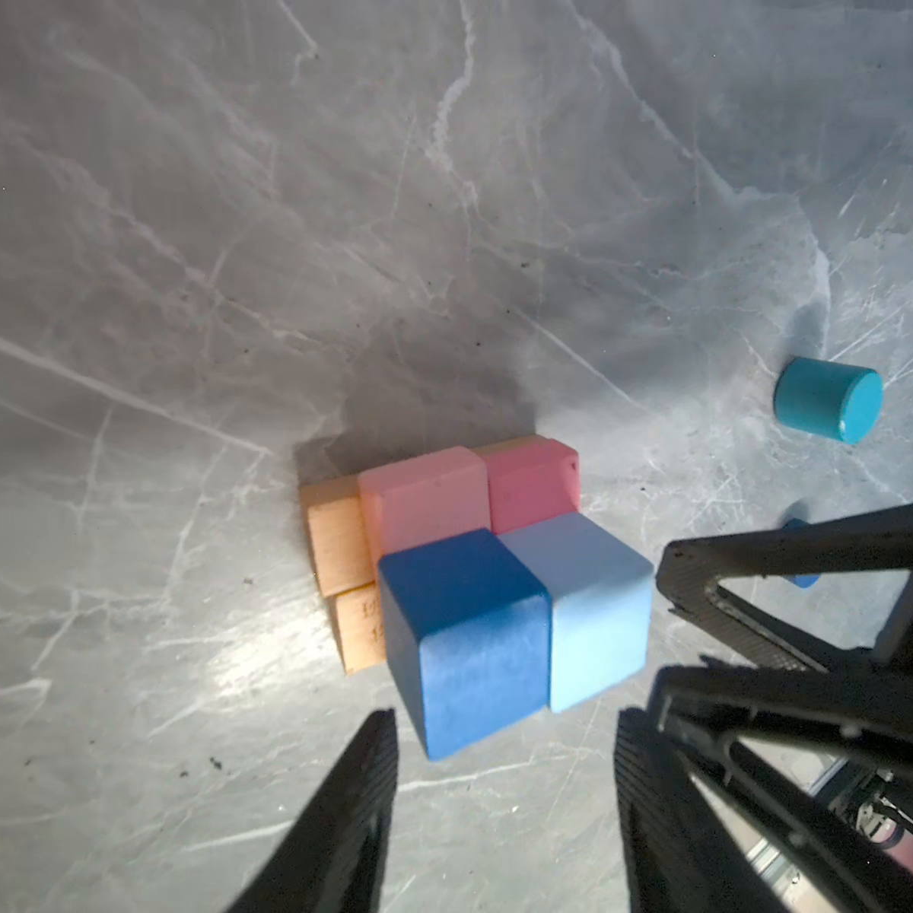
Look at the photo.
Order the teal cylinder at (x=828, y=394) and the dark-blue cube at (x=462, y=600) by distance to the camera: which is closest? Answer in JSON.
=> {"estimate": "dark-blue cube"}
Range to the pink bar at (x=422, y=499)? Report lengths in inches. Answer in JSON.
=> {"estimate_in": 4.8}
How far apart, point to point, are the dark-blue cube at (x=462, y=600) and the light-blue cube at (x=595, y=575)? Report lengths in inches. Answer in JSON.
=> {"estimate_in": 1.3}
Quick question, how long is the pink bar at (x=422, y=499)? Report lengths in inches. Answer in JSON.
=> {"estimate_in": 1.2}
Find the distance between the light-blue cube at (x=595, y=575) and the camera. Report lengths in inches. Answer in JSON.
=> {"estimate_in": 4.6}
